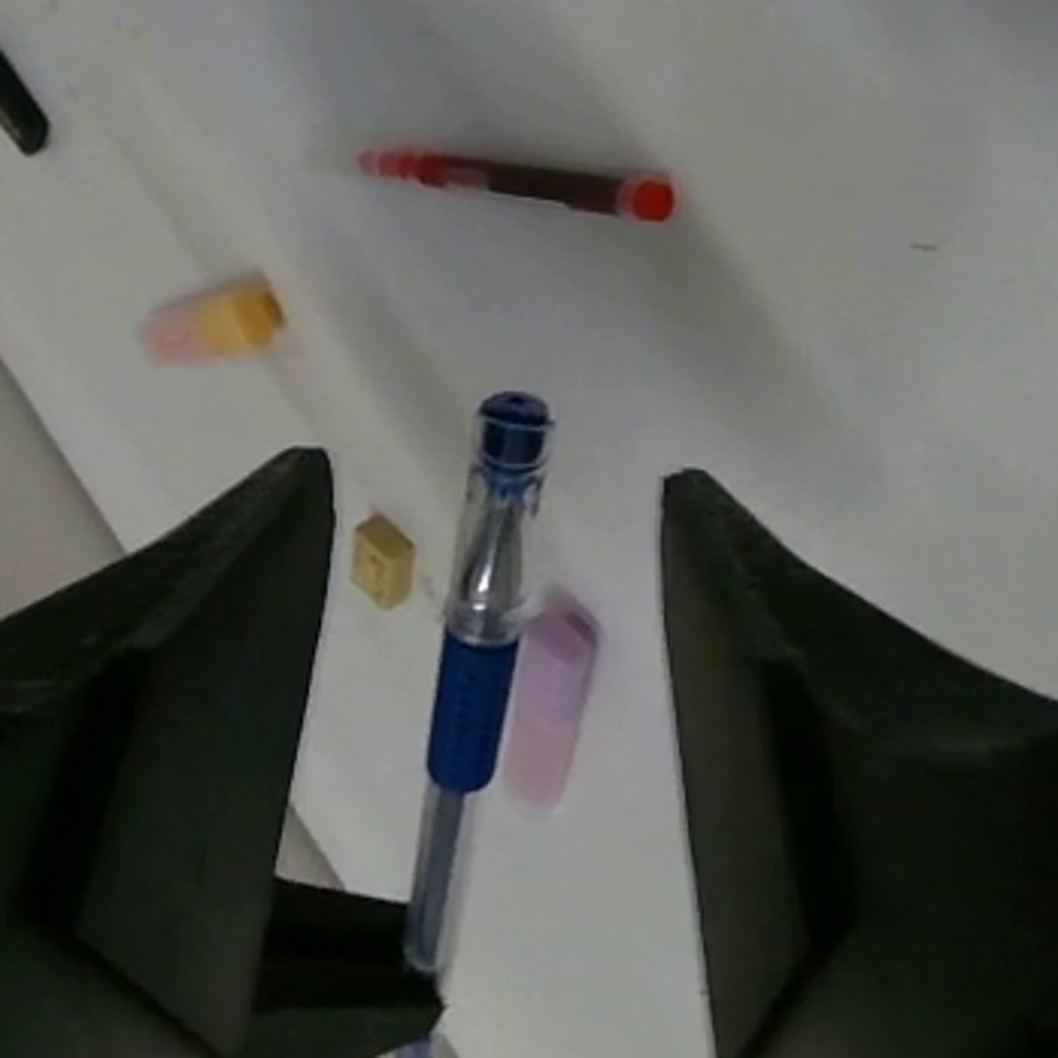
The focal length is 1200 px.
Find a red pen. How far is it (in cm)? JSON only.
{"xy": [516, 183], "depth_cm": 31.1}
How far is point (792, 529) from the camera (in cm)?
30.4
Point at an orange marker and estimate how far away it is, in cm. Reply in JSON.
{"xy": [216, 319], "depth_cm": 45.6}
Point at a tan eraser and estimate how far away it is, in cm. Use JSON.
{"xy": [383, 556], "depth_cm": 45.1}
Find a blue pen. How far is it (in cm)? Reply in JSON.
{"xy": [474, 644], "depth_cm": 14.9}
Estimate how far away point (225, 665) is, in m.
0.101
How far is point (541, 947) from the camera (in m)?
0.527
